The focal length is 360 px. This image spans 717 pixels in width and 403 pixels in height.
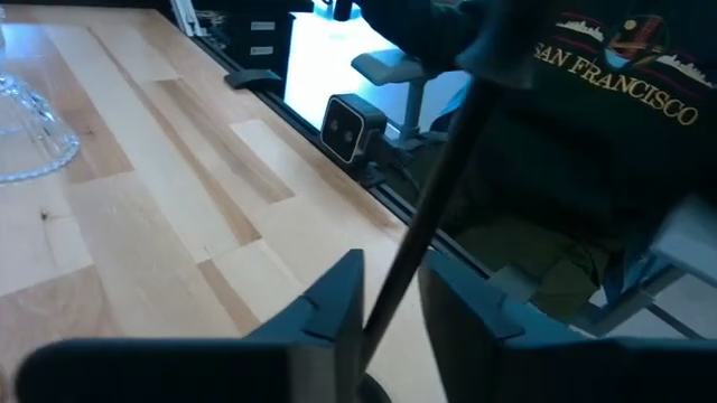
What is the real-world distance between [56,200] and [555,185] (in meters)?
0.585

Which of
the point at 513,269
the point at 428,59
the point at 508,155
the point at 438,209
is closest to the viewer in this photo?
the point at 438,209

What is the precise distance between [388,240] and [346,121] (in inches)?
4.04

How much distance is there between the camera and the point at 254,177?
0.939 feet

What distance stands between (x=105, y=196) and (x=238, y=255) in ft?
0.333

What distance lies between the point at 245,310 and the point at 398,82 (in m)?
0.641

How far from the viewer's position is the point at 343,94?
29.9 cm

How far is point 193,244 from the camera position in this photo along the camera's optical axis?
0.737 feet

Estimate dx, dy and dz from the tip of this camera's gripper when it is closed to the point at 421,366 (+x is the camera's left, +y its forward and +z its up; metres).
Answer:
(-0.023, 0.086, -0.068)

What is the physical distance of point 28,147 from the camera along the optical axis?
235 millimetres

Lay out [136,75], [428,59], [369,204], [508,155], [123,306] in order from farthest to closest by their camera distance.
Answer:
[428,59] → [508,155] → [136,75] → [369,204] → [123,306]

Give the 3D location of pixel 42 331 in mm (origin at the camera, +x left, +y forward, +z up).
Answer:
(149, 168, -59)

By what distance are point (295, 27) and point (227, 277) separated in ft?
2.027

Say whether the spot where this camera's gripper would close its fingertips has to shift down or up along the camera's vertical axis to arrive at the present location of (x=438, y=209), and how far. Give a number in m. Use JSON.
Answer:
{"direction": "up", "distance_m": 0.018}

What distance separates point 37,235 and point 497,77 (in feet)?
0.853

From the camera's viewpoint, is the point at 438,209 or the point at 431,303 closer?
the point at 438,209

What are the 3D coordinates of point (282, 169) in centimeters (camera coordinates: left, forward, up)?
(6.5, 30.2, 3.0)

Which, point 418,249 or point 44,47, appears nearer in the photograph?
point 418,249

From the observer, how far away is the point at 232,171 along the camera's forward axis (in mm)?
287

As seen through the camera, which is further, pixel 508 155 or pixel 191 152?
pixel 508 155

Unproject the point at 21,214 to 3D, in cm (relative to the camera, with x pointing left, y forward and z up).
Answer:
(20.2, 21.4, -0.5)

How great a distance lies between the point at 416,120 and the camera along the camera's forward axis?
0.882m

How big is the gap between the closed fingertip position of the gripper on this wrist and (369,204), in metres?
0.183

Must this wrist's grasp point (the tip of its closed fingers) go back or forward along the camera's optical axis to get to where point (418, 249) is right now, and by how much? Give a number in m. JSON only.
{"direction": "back", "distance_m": 0.036}

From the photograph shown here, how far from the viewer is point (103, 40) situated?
0.419m

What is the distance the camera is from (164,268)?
20.7 cm

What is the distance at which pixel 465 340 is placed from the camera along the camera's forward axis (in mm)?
72
